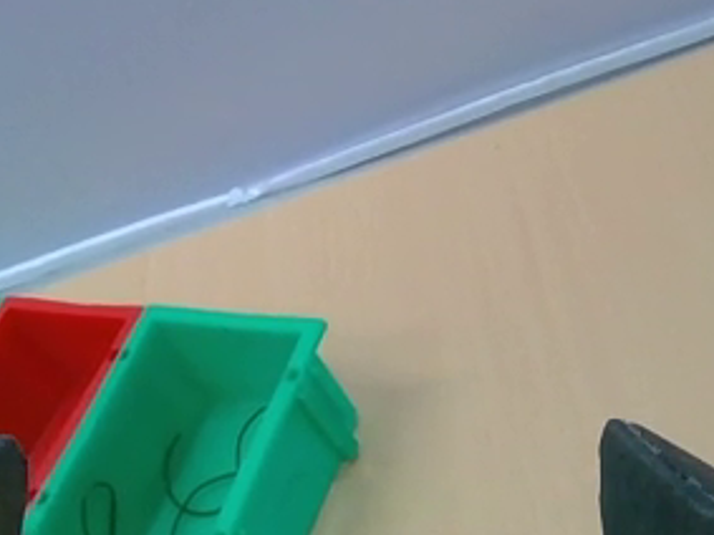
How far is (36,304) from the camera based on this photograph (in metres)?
0.605

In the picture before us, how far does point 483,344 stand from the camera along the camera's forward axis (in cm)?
55.1

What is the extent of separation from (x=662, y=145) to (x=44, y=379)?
411 millimetres

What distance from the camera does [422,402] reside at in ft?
1.772

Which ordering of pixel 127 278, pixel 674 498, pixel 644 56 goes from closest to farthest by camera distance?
1. pixel 674 498
2. pixel 644 56
3. pixel 127 278

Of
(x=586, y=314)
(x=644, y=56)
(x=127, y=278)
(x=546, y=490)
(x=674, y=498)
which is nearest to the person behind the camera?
(x=674, y=498)

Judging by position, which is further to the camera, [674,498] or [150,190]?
[150,190]

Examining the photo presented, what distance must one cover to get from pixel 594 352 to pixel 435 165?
200 millimetres

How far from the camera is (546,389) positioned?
1.687 ft

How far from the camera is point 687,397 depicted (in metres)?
0.480

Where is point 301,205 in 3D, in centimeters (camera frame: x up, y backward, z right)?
(4.2, -69.7, -3.9)

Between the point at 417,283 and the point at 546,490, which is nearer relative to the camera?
the point at 546,490

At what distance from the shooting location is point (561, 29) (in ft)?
2.185

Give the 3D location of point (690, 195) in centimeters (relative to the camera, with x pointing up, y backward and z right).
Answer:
(4.0, -56.5, 18.7)

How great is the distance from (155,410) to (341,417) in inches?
4.37

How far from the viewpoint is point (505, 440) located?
19.82 inches

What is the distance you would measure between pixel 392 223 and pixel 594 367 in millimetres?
185

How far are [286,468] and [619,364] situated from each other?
0.580 feet

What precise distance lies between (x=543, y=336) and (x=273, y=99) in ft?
0.879

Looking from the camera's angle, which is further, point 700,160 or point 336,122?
point 336,122

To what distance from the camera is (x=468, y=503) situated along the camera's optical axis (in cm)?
48.8

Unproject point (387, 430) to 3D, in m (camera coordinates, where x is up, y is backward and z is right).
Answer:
(-0.088, -0.537, 0.016)

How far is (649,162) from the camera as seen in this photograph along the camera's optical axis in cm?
59.4
